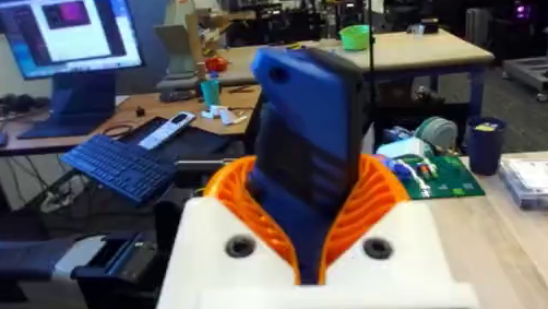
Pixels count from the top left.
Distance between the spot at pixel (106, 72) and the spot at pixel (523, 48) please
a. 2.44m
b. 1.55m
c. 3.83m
c.
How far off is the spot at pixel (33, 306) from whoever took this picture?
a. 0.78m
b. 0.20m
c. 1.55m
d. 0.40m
d.
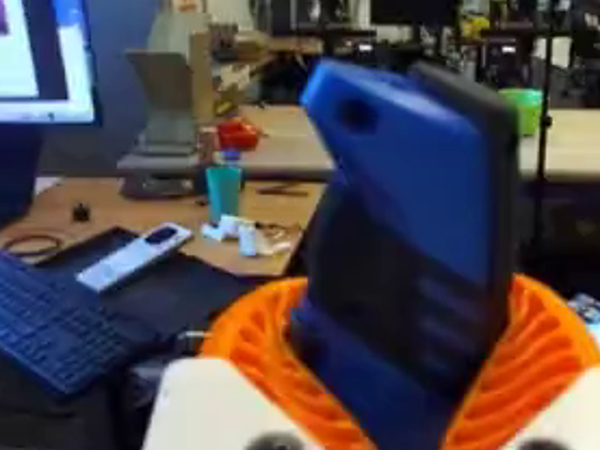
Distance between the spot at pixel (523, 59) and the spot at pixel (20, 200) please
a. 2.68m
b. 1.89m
a.
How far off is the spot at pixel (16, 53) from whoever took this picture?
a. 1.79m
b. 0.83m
a.
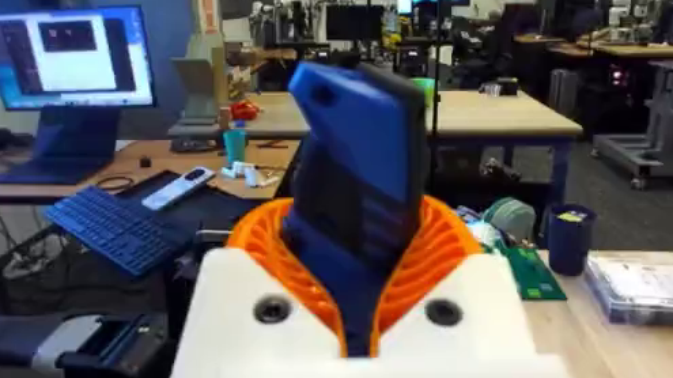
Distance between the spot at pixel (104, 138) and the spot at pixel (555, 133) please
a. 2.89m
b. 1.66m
b.
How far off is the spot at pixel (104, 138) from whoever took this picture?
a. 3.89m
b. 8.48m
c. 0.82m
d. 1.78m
d.
